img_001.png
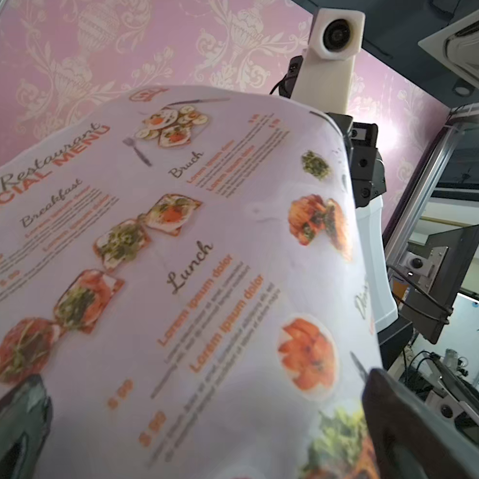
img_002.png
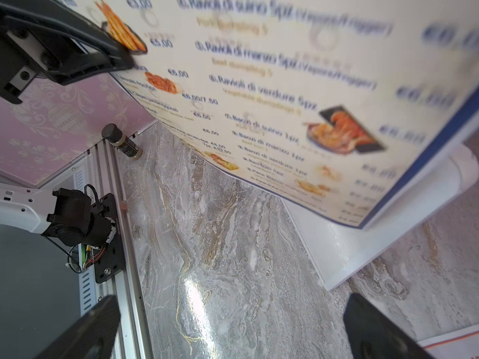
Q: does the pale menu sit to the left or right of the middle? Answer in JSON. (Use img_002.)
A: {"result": "right"}
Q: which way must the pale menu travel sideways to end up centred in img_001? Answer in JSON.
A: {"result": "right"}
